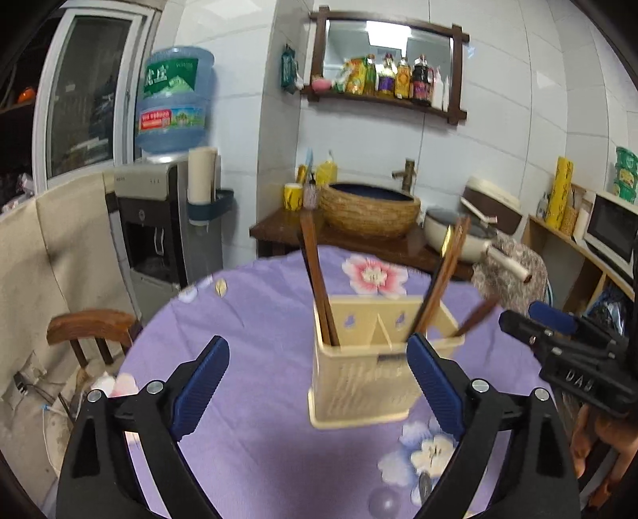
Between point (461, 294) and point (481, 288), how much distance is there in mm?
307

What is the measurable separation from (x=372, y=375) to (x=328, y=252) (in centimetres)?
44.9

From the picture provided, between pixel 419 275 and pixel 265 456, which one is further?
pixel 419 275

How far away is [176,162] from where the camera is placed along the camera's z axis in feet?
1.924

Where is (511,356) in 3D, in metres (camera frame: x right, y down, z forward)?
(0.378, 0.171, 0.345)

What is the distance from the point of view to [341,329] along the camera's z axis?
257mm

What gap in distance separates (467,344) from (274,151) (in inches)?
36.16

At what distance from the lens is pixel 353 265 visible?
60.5 cm

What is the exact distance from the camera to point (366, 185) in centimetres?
104.6

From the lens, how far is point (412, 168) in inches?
37.84

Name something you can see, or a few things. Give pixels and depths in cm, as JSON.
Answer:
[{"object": "cream utensil holder", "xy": [361, 379], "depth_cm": 20.7}]

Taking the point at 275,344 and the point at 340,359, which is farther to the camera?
the point at 275,344

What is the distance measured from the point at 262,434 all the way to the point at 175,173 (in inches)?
27.34

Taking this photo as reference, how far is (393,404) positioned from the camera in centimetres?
25.0

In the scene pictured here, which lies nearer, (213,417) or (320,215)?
(213,417)

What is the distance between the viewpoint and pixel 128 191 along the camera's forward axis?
0.613m

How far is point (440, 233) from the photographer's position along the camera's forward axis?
72.2cm

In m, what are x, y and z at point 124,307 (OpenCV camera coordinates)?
(-0.831, 0.167, 0.796)
